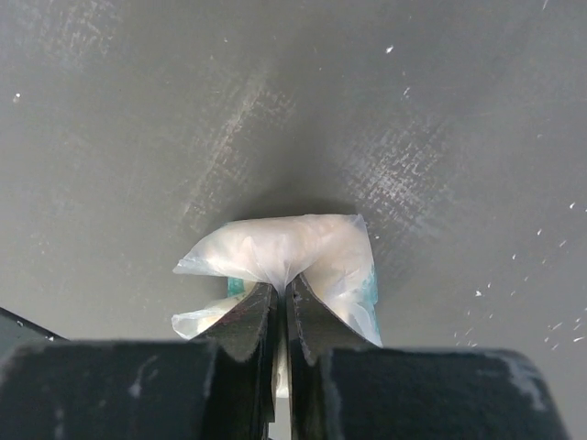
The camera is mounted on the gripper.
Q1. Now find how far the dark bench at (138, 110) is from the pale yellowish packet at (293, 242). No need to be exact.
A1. Approx. 0.08m

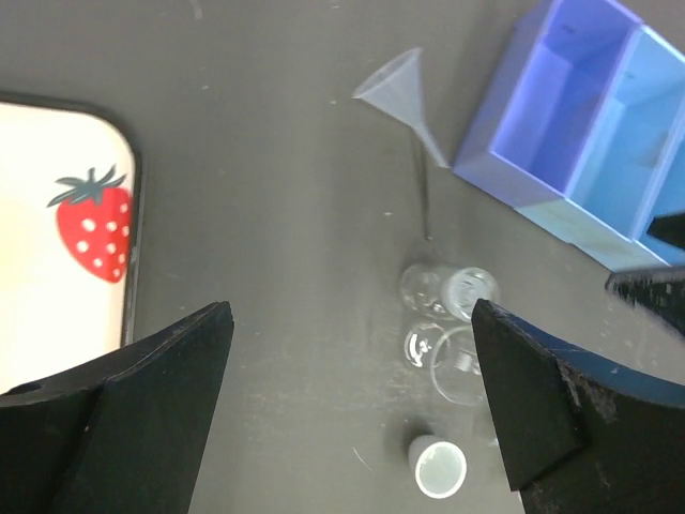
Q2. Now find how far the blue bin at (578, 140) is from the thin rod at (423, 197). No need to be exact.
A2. Approx. 0.14m

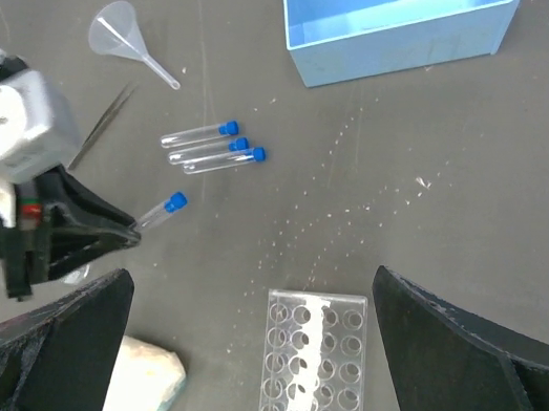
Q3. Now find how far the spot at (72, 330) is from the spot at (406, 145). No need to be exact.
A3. Approx. 0.32m

